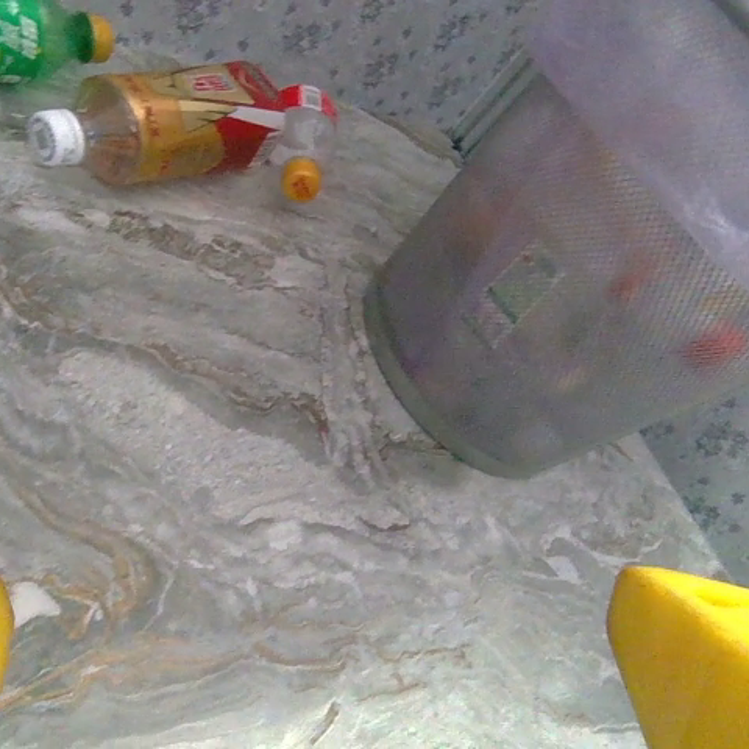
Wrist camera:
Question: Pushing the amber bottle at (166, 122) from its right side in the image, would it travel toward the edge or the middle of the photo?
Answer: The edge.

Question: Is more or less of the amber bottle at (166, 122) found on the photo's left half than on its right half?
Answer: More.

